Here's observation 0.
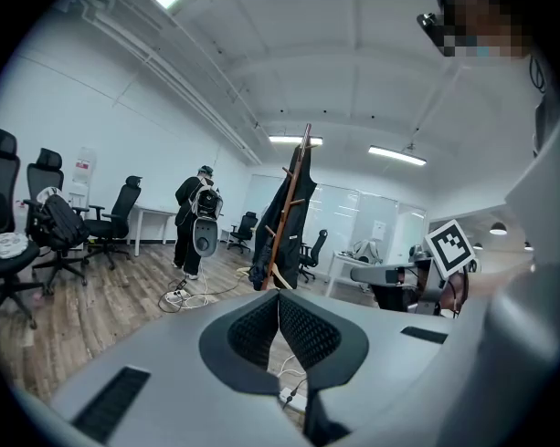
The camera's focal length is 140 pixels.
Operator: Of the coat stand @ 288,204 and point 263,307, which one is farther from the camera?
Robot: coat stand @ 288,204
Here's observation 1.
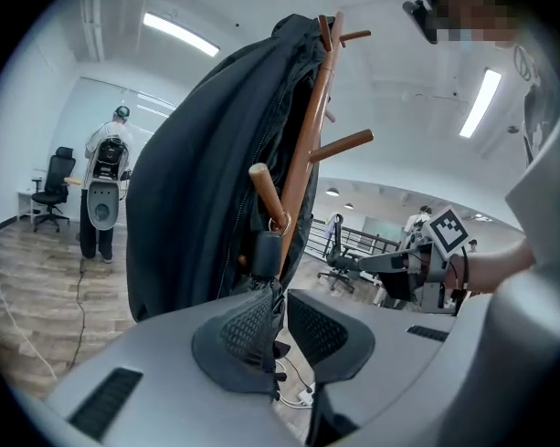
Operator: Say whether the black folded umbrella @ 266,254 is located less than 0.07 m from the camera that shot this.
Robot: no
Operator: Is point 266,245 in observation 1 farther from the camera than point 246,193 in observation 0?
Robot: no
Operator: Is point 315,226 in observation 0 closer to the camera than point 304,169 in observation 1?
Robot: no
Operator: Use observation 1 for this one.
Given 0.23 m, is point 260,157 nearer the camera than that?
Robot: yes
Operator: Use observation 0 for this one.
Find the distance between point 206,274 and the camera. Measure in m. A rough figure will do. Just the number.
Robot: 1.9
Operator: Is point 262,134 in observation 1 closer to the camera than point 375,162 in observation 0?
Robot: yes
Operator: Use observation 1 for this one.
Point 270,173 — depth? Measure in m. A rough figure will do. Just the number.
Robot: 0.2
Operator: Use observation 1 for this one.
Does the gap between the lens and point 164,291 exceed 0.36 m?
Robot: no
